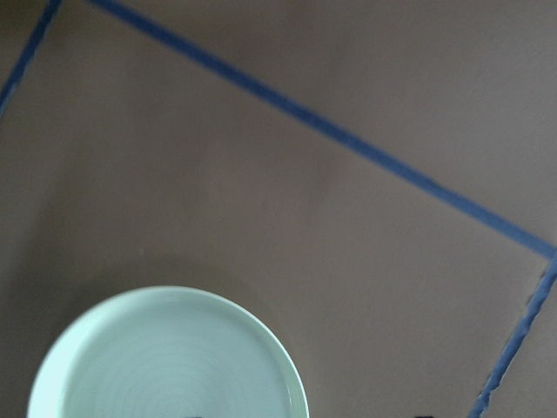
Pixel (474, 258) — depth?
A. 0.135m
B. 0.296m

B. 0.296m

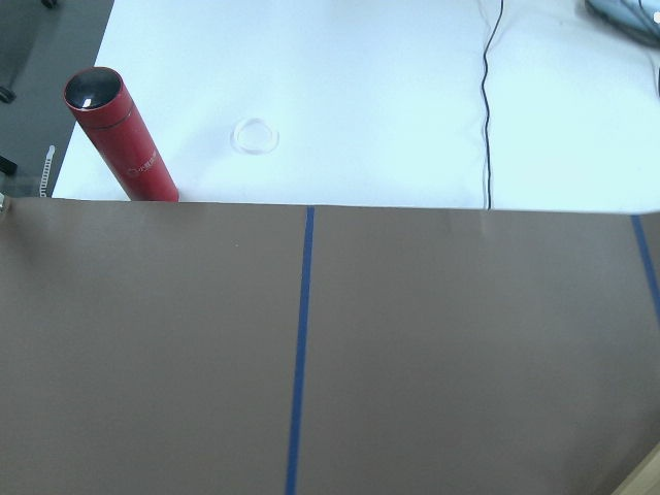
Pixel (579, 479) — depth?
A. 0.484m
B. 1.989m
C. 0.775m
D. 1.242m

A. 0.484m

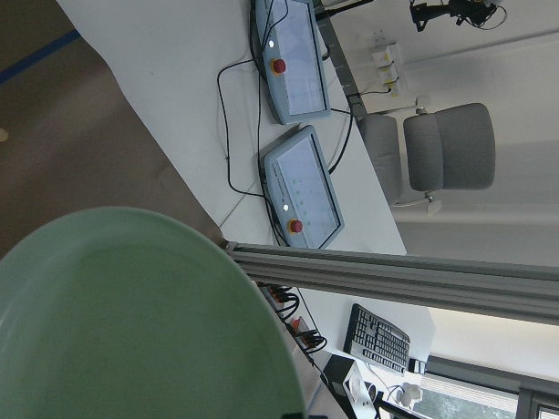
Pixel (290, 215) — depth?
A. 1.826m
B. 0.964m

B. 0.964m

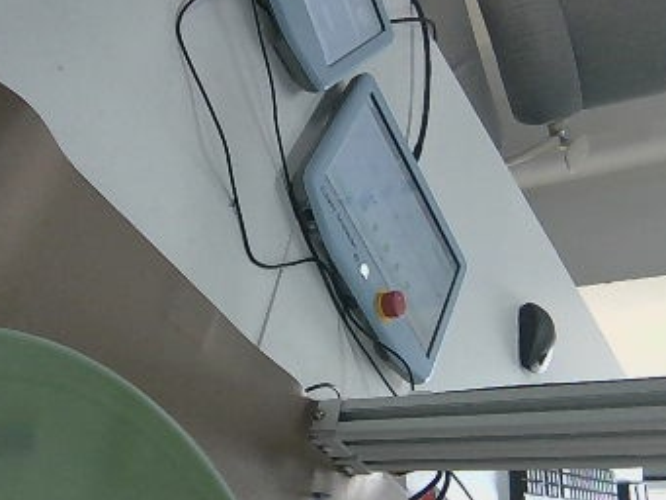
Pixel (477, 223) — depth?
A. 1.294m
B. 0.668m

A. 1.294m

